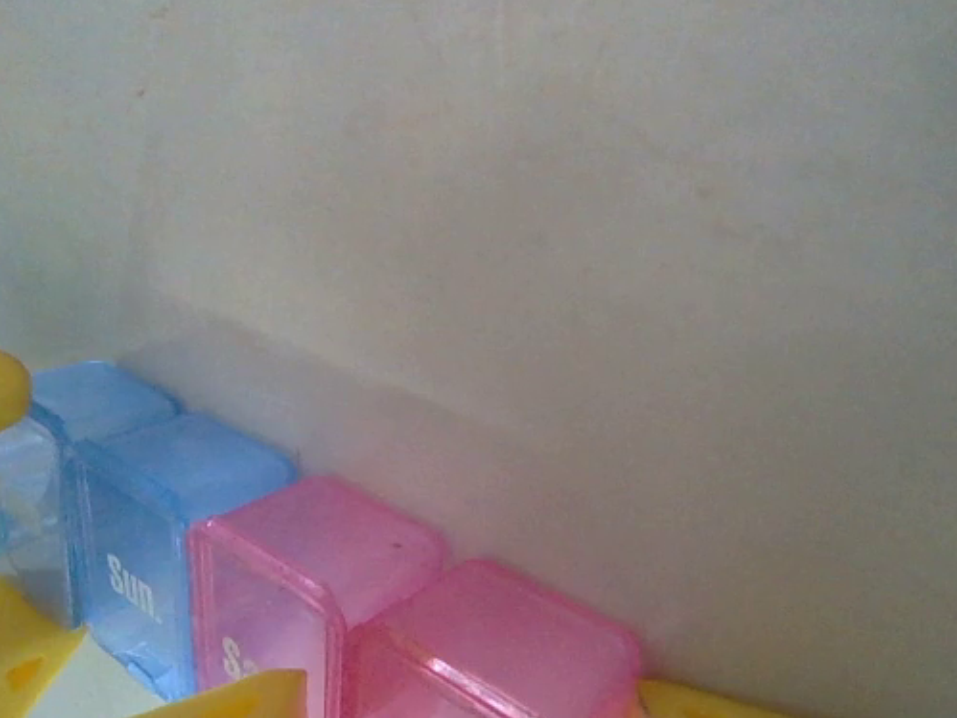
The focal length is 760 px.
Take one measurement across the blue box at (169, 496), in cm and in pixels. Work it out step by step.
Physical span ≈ 4.0 cm
Opposite edges: (100, 643), (208, 416)
Span in the image = √((208 − 100)² + (643 − 416)²) = 251 px
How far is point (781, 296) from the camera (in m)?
0.067
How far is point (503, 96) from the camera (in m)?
0.077
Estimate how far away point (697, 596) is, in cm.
8.1
